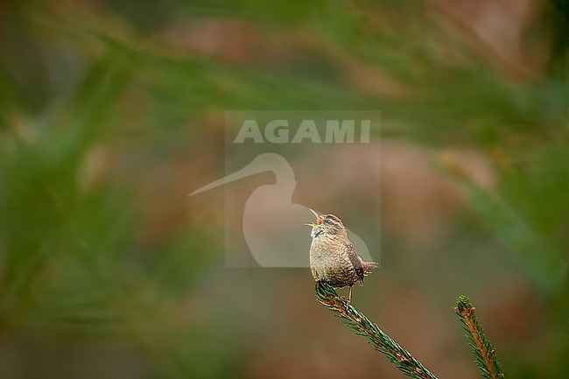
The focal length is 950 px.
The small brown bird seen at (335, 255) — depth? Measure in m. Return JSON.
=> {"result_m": 0.913}
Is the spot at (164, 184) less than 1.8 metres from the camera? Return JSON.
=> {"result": true}
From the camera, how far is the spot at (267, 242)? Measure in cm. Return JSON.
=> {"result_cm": 113.1}
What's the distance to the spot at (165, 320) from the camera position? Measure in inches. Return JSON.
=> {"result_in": 47.1}
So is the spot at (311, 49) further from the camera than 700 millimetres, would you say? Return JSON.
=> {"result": true}
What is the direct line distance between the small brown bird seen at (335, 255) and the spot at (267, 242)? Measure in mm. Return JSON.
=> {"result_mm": 229}
